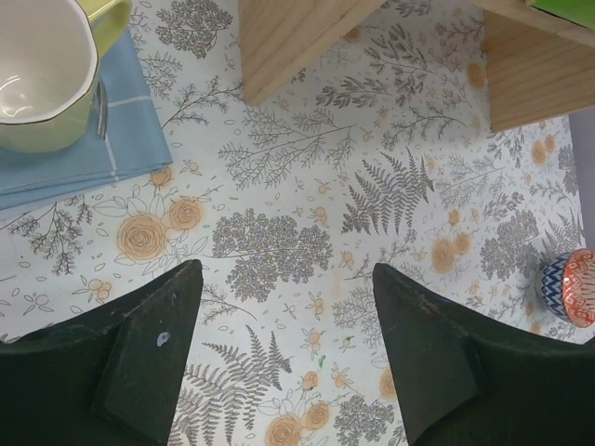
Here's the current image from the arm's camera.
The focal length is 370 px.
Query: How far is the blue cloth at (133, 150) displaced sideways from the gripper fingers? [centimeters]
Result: left: 12.9 cm
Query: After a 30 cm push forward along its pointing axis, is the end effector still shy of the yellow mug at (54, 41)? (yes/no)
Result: no
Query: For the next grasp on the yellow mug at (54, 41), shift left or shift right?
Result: left
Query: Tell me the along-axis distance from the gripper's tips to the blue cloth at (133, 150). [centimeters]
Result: 15.6 cm
